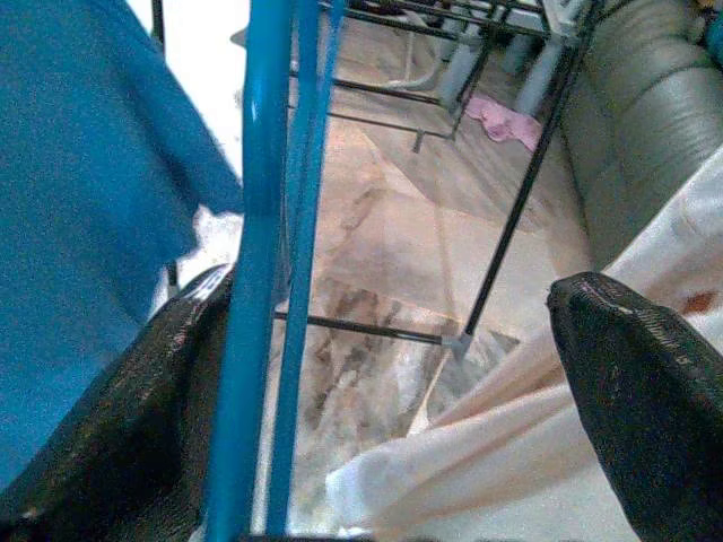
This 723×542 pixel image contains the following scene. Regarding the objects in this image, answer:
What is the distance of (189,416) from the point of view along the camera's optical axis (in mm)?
67

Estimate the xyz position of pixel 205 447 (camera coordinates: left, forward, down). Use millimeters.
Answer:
(25, 72, 29)

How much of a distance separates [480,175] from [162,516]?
3.941 feet

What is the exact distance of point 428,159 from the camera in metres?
1.18

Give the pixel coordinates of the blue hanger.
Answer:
(266,225)

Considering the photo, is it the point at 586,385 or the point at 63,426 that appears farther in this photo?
the point at 586,385

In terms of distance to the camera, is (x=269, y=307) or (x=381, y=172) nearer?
(x=269, y=307)

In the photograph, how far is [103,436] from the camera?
0.06 metres

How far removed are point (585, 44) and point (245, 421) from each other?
25.62 inches

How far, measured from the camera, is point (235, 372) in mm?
67

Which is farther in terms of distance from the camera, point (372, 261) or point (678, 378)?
point (372, 261)

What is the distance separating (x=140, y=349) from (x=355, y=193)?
103.0 cm

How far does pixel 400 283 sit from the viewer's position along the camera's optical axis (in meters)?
0.97

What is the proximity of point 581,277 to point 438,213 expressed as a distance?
39.87 inches

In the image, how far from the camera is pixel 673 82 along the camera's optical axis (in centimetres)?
83.0

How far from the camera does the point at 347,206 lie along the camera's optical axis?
1061mm

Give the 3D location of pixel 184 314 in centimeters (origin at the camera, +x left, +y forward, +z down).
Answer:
(2.9, 7.6, 0.8)

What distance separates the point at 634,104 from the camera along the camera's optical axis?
87.5cm
